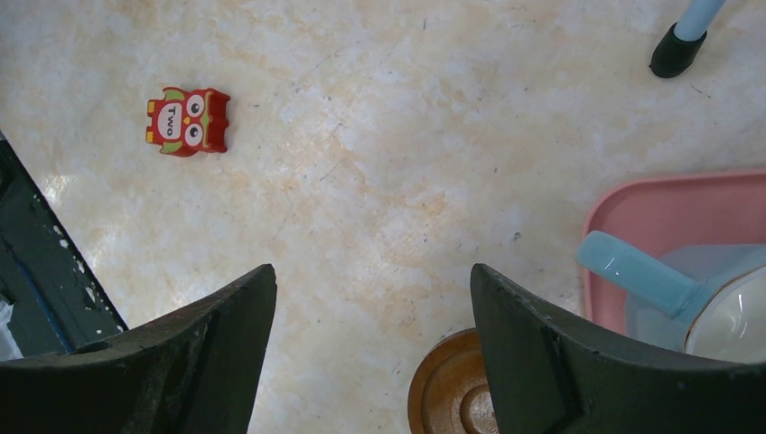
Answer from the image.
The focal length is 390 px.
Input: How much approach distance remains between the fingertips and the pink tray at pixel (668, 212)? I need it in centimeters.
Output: 6.5 centimeters
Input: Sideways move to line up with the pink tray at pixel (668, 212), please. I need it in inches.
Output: 6.6 inches right
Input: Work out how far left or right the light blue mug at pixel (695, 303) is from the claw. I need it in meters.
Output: 0.108 meters right
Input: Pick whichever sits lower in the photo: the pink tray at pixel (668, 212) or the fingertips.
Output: the fingertips
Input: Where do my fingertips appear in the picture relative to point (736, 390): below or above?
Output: above
